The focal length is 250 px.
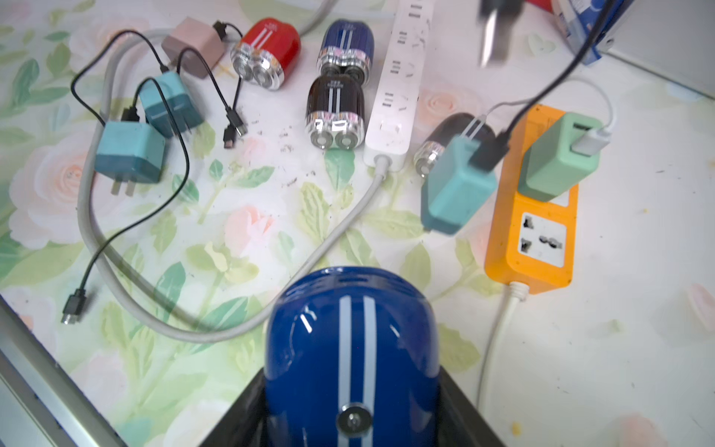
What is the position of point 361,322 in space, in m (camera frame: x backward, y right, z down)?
(-0.065, 0.003, 0.022)

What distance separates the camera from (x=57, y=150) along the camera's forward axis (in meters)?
0.24

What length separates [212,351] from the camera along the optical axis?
18.9 cm

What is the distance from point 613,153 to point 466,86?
0.16m

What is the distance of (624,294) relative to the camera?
21.1 centimetres

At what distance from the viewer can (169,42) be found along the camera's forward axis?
0.26 meters

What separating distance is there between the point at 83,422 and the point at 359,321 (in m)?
0.24

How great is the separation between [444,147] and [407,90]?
7.1cm

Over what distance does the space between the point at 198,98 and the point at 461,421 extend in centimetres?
32.5

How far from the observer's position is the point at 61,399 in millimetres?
176

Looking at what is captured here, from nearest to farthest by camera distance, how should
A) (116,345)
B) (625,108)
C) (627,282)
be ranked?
(116,345), (627,282), (625,108)

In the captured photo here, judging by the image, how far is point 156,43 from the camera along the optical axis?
28.6 cm

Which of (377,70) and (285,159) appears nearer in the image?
(285,159)

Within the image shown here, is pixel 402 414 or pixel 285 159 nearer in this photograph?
pixel 402 414

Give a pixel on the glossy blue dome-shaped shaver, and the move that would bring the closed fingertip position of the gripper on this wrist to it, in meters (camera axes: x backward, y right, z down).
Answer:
[350, 328], offset (0.031, -0.001, -0.028)

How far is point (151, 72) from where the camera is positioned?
0.894 ft

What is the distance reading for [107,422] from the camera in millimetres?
175

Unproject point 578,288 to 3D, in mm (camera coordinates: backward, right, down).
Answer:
(-211, 192, 43)
